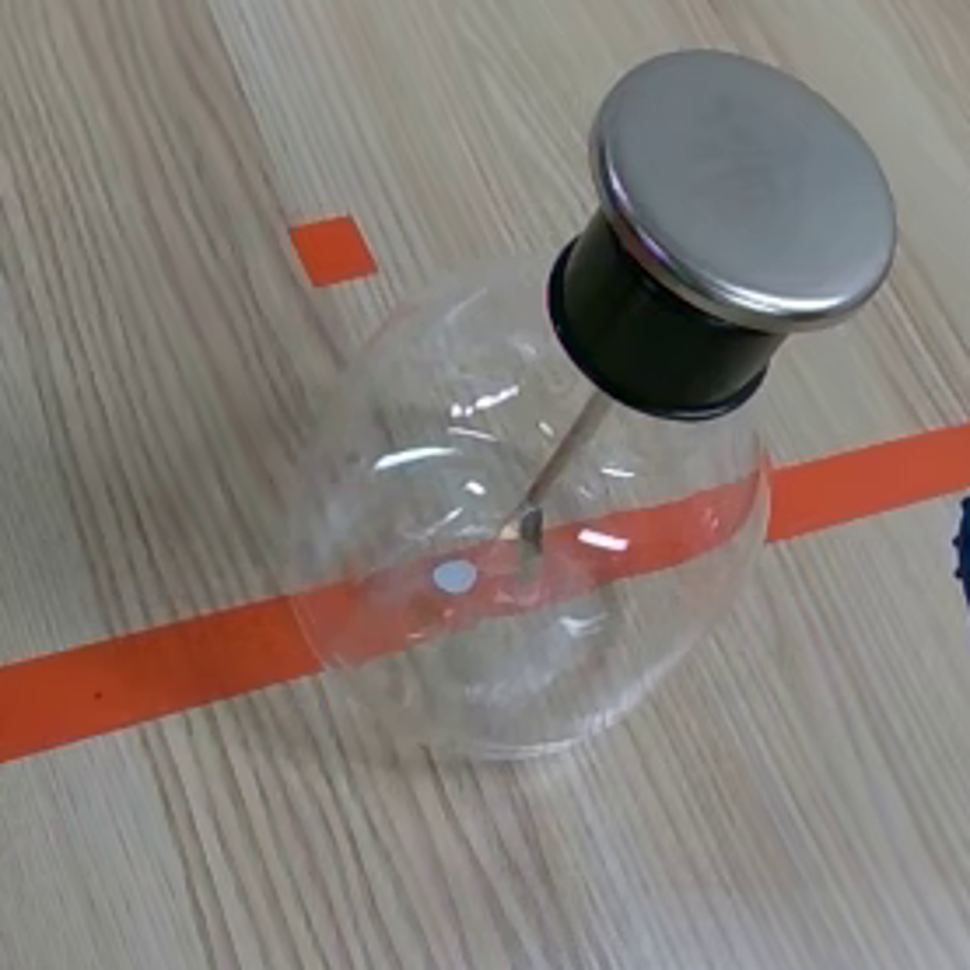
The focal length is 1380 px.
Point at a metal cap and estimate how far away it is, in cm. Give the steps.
Pixel: (744, 194)
Edges: (613, 89), (870, 295)
Size in the image = sqrt((870 - 613)^2 + (295 - 89)^2) = 329 px
Physical size: about 5.0 cm
Distance from the camera = focal length * physical size / size in the image = 1380 * 5.0 / 329 = 21.0 cm
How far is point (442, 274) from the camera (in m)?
0.378
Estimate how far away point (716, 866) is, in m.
0.315
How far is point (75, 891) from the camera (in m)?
0.272
